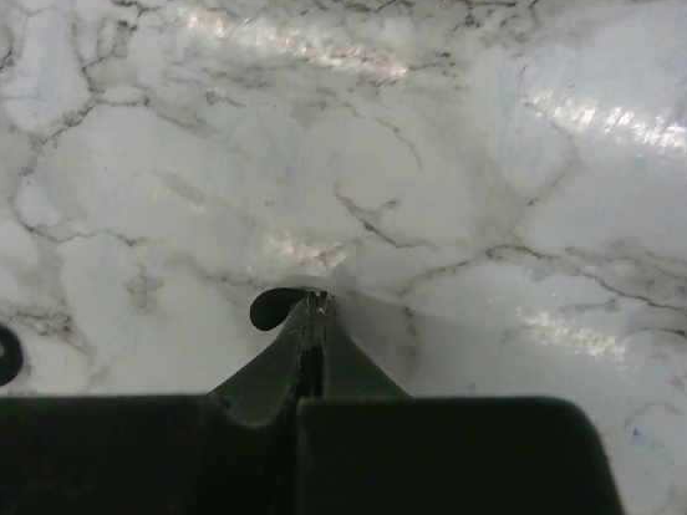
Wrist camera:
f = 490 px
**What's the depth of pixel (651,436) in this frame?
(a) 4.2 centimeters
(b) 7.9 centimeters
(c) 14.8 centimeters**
(c) 14.8 centimeters

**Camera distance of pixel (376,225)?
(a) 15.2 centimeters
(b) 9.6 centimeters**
(a) 15.2 centimeters

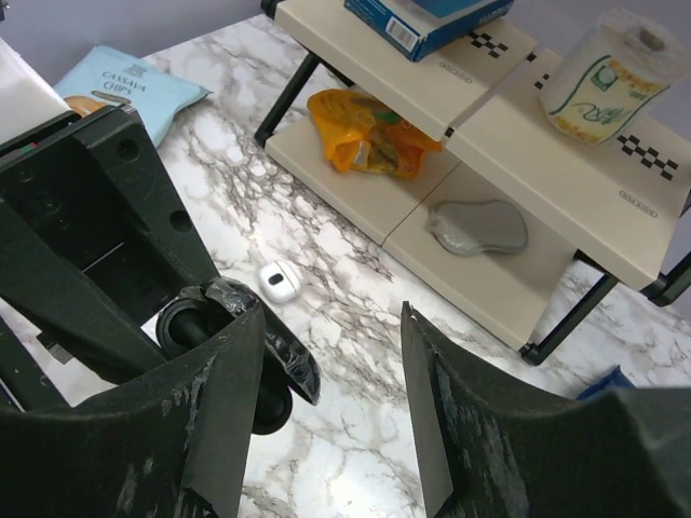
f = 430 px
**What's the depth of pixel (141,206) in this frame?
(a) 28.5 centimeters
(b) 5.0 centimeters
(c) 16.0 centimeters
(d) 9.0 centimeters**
(c) 16.0 centimeters

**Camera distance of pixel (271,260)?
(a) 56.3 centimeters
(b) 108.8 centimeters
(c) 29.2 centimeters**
(a) 56.3 centimeters

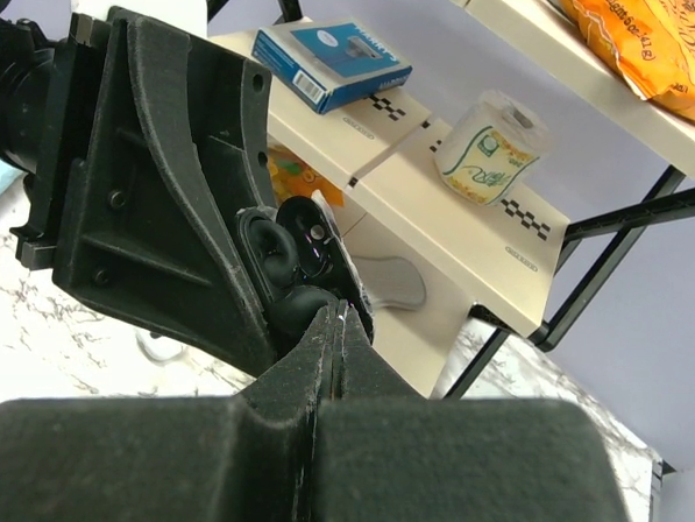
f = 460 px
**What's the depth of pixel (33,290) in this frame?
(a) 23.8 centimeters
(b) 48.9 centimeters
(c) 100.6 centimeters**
(b) 48.9 centimeters

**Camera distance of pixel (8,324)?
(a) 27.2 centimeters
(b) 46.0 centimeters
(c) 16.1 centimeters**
(b) 46.0 centimeters

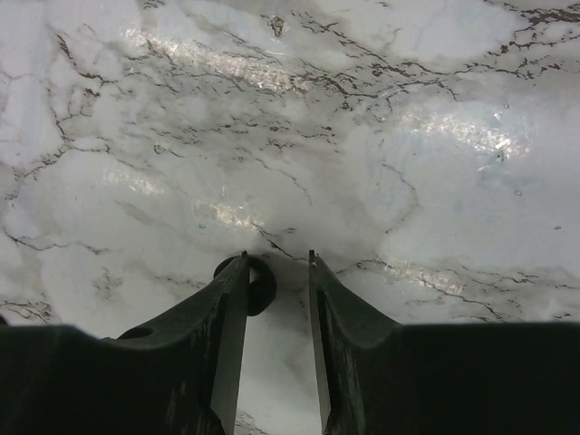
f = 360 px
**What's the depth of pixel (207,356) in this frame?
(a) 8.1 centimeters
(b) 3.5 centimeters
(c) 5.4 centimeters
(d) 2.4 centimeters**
(a) 8.1 centimeters

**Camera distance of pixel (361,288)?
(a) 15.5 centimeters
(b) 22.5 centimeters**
(a) 15.5 centimeters

